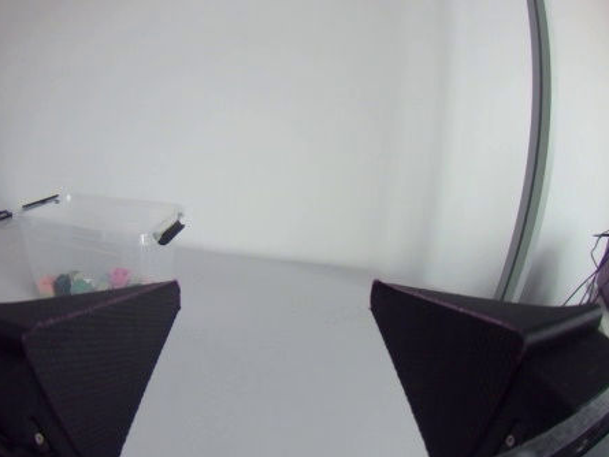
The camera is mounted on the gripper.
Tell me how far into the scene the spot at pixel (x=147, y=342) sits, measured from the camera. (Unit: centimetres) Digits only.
8.3
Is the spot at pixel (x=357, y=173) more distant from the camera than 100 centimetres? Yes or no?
No
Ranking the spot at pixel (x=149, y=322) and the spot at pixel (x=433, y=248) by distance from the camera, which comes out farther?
spot at pixel (x=433, y=248)
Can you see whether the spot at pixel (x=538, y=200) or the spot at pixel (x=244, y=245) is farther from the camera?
spot at pixel (x=244, y=245)
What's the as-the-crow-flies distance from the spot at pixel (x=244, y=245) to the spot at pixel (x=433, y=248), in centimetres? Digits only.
53.5
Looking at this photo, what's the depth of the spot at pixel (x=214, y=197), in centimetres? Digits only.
78.6
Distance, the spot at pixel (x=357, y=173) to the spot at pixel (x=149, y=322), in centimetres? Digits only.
74.2
